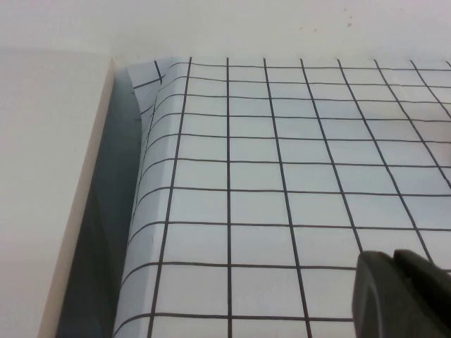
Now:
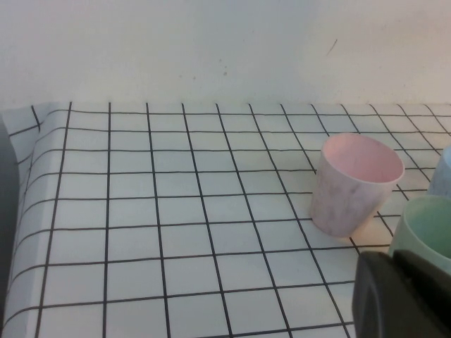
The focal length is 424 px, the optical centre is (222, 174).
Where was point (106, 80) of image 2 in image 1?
[225, 32]
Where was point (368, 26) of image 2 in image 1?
out of view
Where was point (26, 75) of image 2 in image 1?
[152, 28]
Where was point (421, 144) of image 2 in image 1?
out of view
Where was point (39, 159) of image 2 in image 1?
[162, 104]
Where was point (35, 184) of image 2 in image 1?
[159, 123]
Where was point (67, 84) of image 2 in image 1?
[188, 37]
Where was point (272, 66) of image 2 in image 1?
[403, 14]
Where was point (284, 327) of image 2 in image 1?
hidden
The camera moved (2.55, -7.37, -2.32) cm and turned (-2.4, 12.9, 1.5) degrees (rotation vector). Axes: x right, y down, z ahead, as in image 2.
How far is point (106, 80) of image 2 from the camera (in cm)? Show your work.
Match in image 1: (225, 32)
Lens distortion: small
With the camera's turn undone = (225, 32) rotated by (2.4, -12.9, -1.5) degrees = (123, 9)
Disparity in y = 9 − 80 = -71 px
Pixels from centre = 9 − 174 = -165 px
Depth = (focal length × move down − pixels from centre × move ahead) ÷ disparity = (424 × (-7.37) − (-165) × (-2.32)) ÷ (-71) = (-3124.88 − 382.8) ÷ (-71) = -3507.68 ÷ (-71) = 49.4 cm
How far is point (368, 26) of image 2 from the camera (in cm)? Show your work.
Match in image 1: out of view, so can't triangulate
Depth by eye ≈ 55.8 cm
